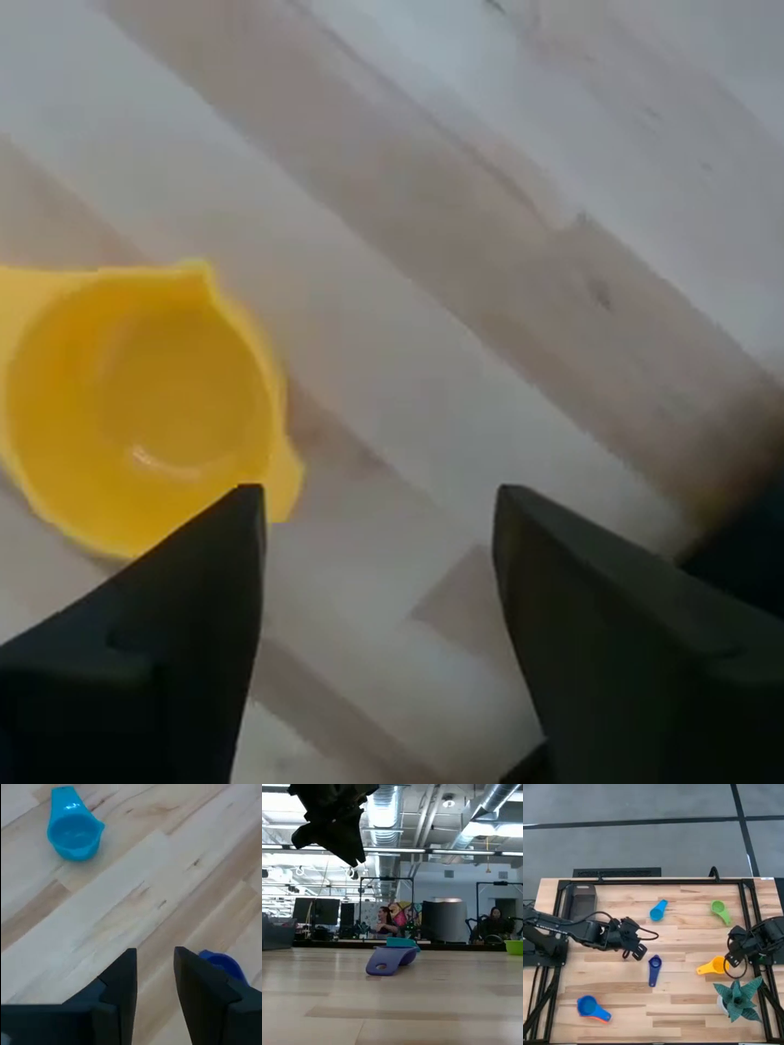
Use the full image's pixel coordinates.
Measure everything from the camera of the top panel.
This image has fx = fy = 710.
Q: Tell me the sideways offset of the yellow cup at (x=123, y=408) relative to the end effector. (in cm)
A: left by 6.8 centimetres
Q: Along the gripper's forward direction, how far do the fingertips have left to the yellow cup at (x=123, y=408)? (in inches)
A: 3.8 inches
